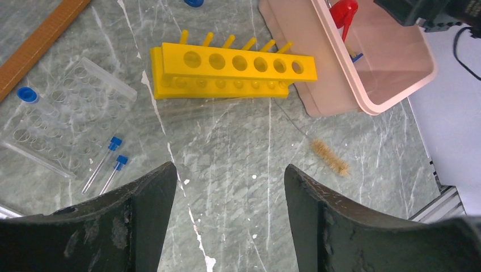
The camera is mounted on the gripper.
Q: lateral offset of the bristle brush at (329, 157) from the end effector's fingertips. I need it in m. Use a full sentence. I need to move sideways to line up with the bristle brush at (329, 157), and the move is 0.18 meters to the right.
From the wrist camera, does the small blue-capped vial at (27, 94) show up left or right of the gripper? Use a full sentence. To center on the small blue-capped vial at (27, 94), the arm must translate left.
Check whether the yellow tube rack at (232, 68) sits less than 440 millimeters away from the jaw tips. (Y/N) Y
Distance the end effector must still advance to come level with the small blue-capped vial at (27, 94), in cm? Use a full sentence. To be level with the small blue-capped vial at (27, 94), the gripper must still advance 10 centimeters.
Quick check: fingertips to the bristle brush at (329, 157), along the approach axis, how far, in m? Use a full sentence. Along the tool axis, the bristle brush at (329, 157) sits beyond the tool tip by 0.19 meters.
